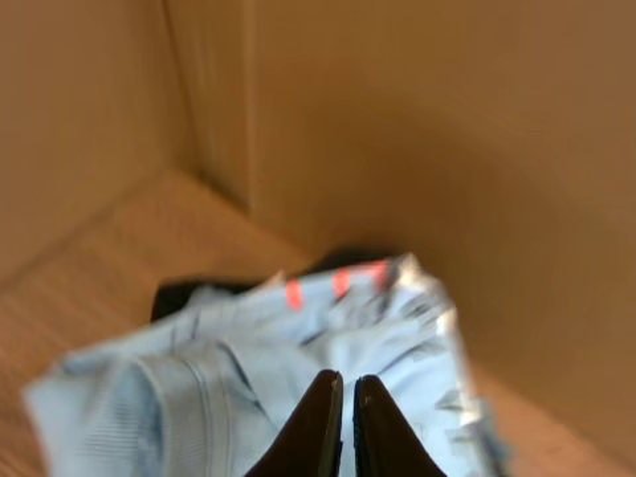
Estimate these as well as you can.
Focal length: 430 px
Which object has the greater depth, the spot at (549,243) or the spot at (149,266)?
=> The spot at (149,266).
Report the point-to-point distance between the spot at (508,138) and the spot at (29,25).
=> About 12.6 inches.
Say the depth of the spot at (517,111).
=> About 8.5 inches.
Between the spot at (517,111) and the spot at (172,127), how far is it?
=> About 14.1 inches.
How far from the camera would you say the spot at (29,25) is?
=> About 12.0 inches.
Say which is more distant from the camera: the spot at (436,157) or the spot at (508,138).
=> The spot at (436,157).
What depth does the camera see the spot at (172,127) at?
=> About 18.2 inches.
